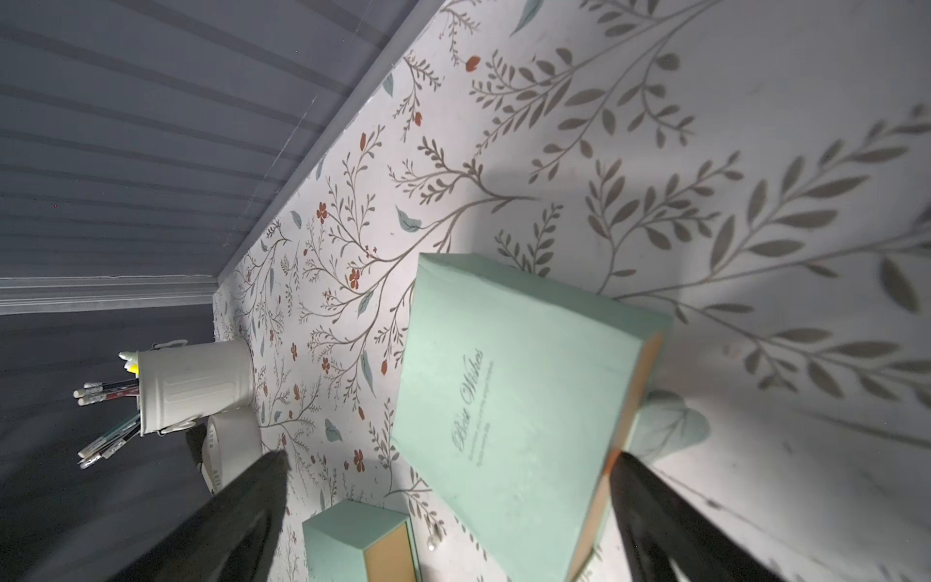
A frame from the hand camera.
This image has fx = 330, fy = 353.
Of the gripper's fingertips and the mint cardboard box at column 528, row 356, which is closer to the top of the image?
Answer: the mint cardboard box at column 528, row 356
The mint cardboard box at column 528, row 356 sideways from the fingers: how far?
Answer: 0.02m right
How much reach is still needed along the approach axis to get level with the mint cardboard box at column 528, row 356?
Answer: 0.02m
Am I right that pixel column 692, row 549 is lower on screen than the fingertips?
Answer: yes
